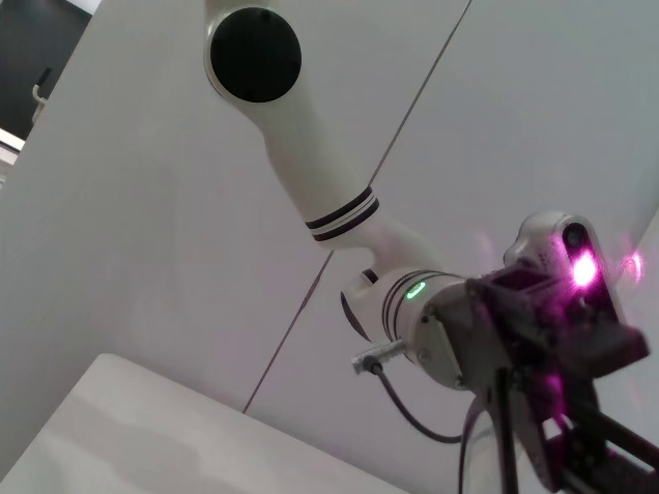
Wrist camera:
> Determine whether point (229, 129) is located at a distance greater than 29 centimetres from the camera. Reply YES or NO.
YES
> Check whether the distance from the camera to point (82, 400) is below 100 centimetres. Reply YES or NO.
YES
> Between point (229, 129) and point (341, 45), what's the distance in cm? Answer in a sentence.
As the crow flies, point (229, 129) to point (341, 45) is 15.1 centimetres.
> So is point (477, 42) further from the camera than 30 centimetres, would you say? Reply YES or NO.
YES
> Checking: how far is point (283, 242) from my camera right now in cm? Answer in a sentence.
From the viewpoint of this photo, point (283, 242) is 69.8 centimetres away.
